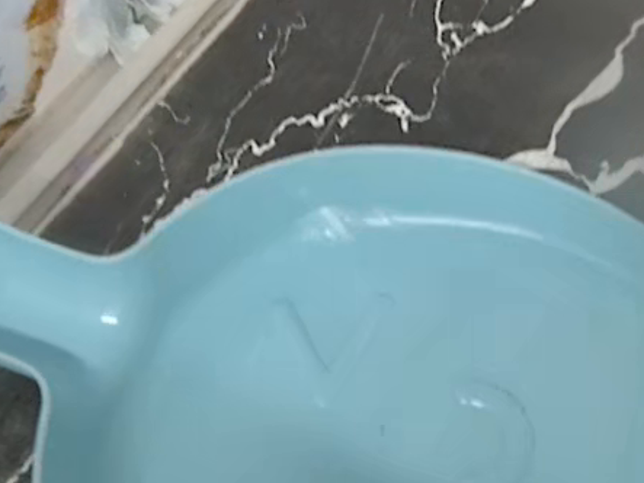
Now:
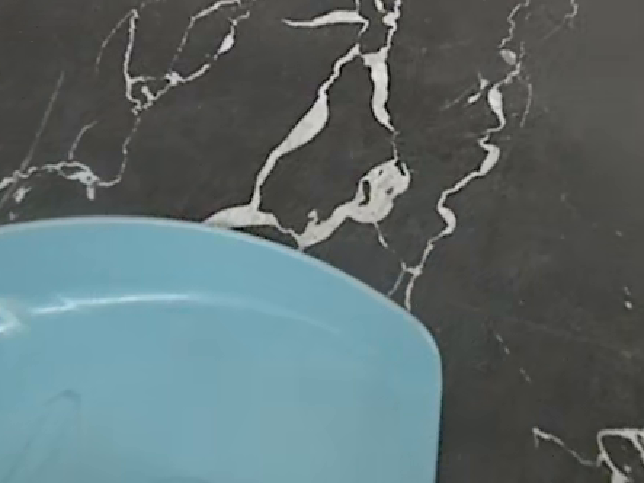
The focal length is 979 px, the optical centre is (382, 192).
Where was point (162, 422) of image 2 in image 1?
[464, 329]
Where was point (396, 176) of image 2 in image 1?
out of view
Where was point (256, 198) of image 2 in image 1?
[552, 144]
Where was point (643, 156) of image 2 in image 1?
out of view
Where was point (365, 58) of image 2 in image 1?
out of view
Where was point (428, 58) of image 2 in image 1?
out of view
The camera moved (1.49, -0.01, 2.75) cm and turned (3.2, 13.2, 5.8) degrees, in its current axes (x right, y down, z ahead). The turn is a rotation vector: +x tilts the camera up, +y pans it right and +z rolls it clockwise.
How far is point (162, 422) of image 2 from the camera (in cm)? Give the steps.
Same point in image 1: (464, 329)
Lens distortion: small, but non-square pixels can throw off triangulation
Depth ≈ 19.9 cm
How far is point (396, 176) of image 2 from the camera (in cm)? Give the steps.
Same point in image 1: out of view, so can't triangulate
Depth ≈ 24.7 cm
